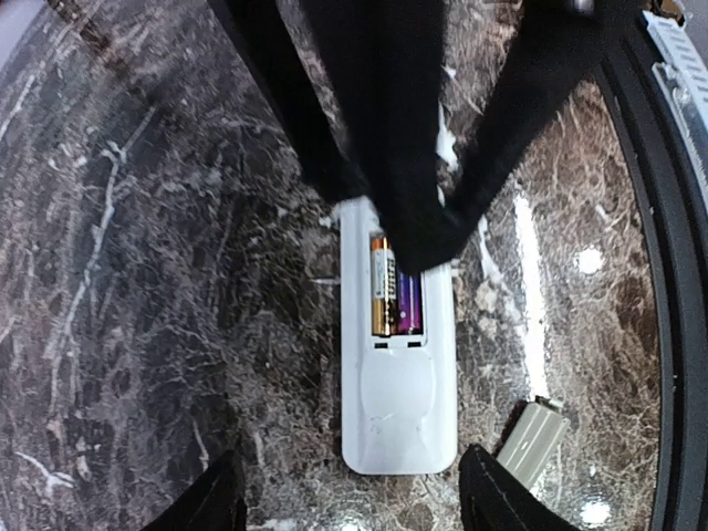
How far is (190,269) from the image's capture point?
198mm

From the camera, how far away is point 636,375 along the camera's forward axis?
0.145 m

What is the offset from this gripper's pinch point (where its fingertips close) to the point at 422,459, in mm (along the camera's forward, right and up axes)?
(47, 29, -24)

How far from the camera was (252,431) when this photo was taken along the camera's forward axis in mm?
170

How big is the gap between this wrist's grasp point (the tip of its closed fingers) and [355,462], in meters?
0.059

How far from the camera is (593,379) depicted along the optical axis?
150 mm

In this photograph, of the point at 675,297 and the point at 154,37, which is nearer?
the point at 675,297

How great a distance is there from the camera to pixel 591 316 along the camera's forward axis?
158 mm

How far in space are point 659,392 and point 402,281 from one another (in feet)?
0.492

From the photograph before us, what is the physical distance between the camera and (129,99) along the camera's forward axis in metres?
0.251

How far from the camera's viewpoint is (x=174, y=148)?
22.5 cm

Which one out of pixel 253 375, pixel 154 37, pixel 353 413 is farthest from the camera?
pixel 154 37

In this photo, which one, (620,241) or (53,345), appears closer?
(620,241)

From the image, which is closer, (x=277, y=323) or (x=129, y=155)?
(x=277, y=323)

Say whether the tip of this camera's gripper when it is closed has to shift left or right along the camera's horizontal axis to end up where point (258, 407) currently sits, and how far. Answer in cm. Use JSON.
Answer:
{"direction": "left", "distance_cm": 4.4}

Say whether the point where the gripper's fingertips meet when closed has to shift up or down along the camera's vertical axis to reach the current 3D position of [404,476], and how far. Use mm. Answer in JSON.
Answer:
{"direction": "down", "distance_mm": 41}

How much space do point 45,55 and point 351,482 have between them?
0.552 meters

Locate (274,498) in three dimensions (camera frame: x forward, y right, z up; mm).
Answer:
(159, -34, -112)

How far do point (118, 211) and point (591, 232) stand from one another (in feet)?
0.928

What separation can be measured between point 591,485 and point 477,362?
0.090 meters

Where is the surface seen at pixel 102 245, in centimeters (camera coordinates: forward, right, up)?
(21.5, -16.0, 1.5)

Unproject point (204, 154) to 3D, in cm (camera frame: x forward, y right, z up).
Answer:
(21.9, -8.8, 7.0)

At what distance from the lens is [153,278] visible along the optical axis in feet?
0.659

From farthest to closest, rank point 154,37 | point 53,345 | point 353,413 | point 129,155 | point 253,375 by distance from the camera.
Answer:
point 154,37 → point 129,155 → point 53,345 → point 253,375 → point 353,413

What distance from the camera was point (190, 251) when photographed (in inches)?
7.92

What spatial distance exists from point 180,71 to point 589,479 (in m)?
0.369

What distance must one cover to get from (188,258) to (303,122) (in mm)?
140
